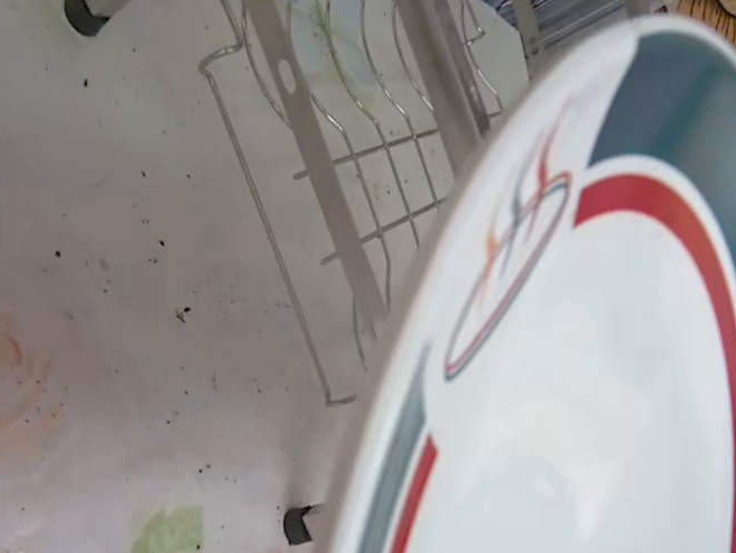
- The spot at (626,191) and the spot at (506,247): which is further from the camera?
- the spot at (626,191)
- Which is the closer of the two, the spot at (281,534) or the spot at (480,538)?
- the spot at (480,538)
- how far is it the spot at (626,191) to the spot at (38,163)
Round it.
- ~0.24 m
- How far into the scene is the spot at (698,102), counting from the camera? Round it.
- ~0.12 m
- What is the distance between the spot at (480,538) and the spot at (698,102), measured point to point? Round it.
- ~0.07 m
- I need to know: is the spot at (587,245) over 0.06 m from the camera? Return a boolean.
- true
